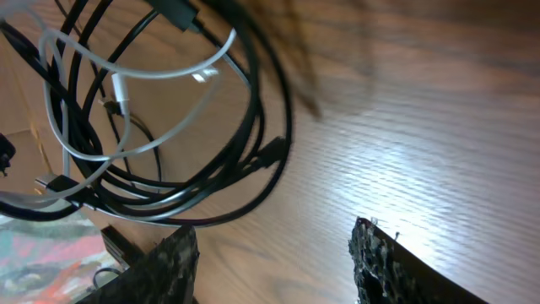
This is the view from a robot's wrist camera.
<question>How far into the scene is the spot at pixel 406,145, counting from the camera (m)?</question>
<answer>0.156 m</answer>
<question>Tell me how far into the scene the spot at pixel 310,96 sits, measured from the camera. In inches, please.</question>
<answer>7.2 in</answer>
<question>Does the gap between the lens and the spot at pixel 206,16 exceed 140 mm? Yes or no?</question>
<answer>yes</answer>
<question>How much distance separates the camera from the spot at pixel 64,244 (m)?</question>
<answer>0.896 m</answer>
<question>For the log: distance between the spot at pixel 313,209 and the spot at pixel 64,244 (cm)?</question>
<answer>101.5 cm</answer>
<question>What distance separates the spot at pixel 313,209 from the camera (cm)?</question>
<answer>21.6 cm</answer>
